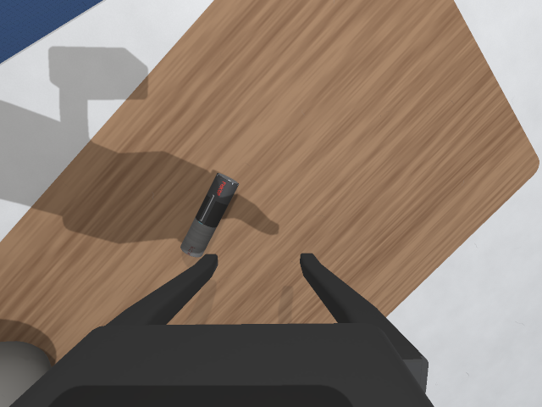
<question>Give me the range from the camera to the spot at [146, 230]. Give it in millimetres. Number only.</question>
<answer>192</answer>
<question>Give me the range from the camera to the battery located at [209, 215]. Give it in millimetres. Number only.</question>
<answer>179</answer>
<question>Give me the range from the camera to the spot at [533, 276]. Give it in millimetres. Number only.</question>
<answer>283</answer>
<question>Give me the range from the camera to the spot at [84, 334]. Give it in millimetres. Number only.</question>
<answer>204</answer>
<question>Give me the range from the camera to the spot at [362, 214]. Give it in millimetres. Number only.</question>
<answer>222</answer>
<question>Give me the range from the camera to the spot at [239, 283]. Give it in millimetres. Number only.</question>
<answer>217</answer>
